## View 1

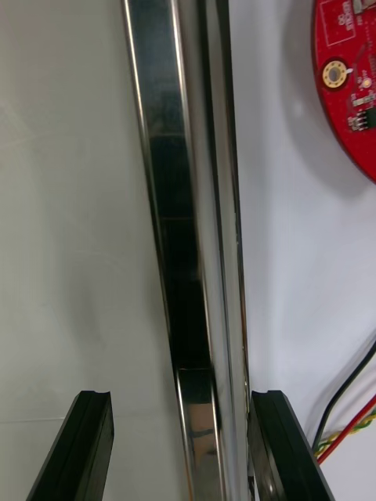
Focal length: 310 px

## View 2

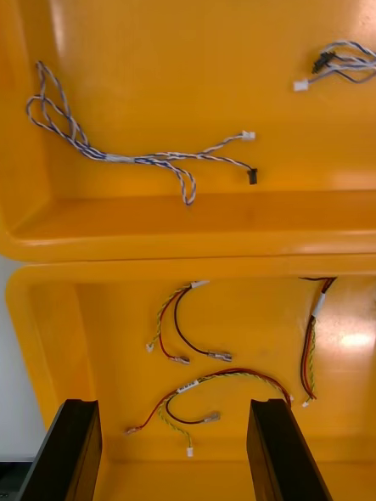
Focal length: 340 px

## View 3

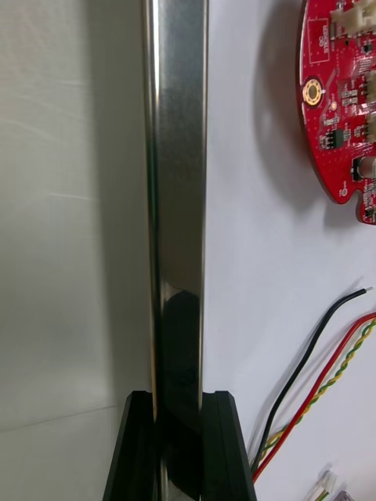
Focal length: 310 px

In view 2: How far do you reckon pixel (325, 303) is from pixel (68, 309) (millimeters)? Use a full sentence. The Euclidean distance from pixel (325, 303) to pixel (68, 309) measures 213 mm.
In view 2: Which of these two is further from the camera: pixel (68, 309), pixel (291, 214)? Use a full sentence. Comparing pixel (68, 309) with pixel (291, 214), the object at greater depth is pixel (68, 309).
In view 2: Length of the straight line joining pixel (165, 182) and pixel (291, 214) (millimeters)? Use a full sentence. The distance separating pixel (165, 182) and pixel (291, 214) is roughly 90 mm.
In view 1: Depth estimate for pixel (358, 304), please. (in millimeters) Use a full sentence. From where the picture was taken, pixel (358, 304) is about 110 mm away.
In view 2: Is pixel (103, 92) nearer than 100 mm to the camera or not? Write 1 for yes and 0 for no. 0
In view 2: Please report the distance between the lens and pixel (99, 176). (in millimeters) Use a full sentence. Looking through the camera, pixel (99, 176) is about 240 mm away.
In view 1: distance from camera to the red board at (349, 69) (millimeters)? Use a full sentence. Relative to the camera, the red board at (349, 69) sits at a depth of 76 mm.
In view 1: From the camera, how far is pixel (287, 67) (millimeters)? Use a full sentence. The range from the camera to pixel (287, 67) is 89 mm.
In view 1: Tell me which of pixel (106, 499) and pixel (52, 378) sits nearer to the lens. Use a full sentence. Between pixel (106, 499) and pixel (52, 378), the one closer to the camera is pixel (52, 378).
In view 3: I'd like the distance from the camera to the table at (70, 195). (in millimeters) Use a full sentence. The estimated depth of the table at (70, 195) from the camera is 90 mm.
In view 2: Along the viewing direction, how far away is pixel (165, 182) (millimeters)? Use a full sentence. Pixel (165, 182) has a depth from the camera of 242 mm.
